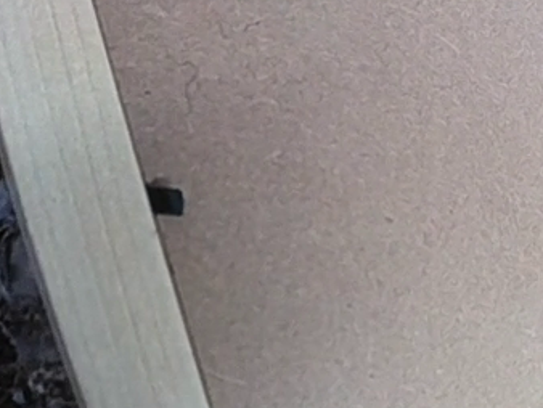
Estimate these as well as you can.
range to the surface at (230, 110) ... 106 millimeters
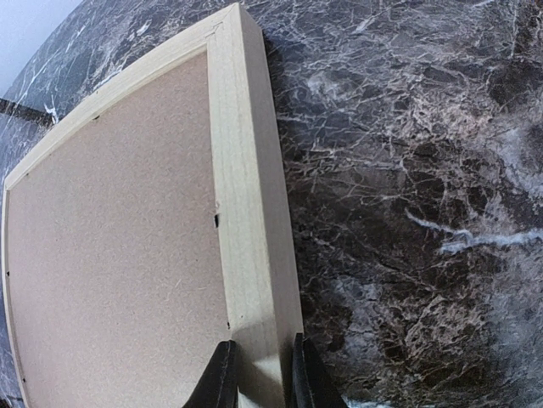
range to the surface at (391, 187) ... 100 millimeters
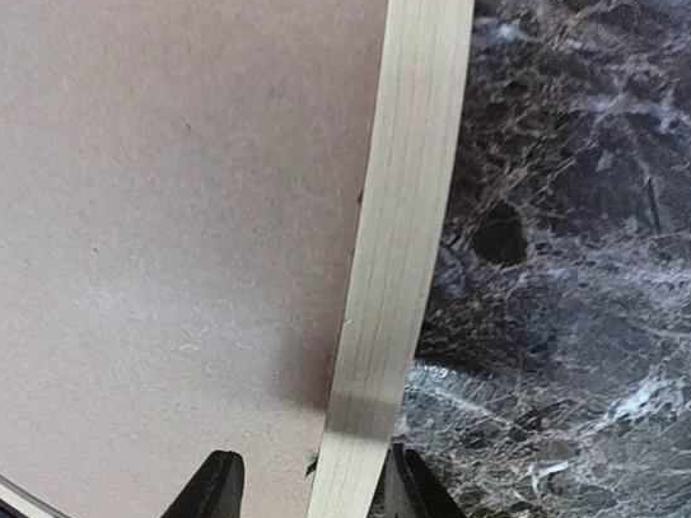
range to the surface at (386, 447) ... 109 millimeters
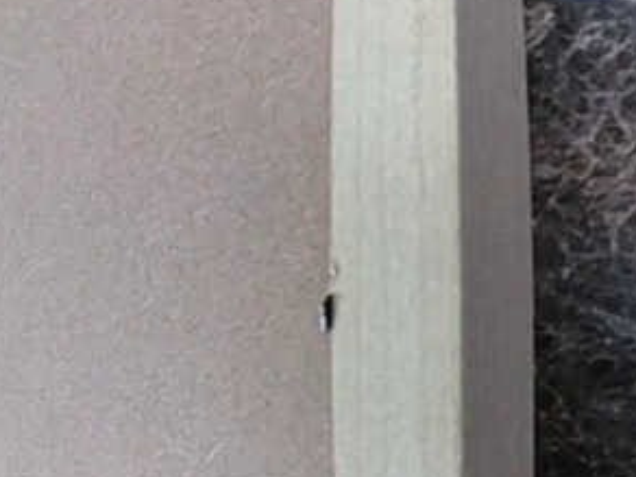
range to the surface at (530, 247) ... 101 millimeters
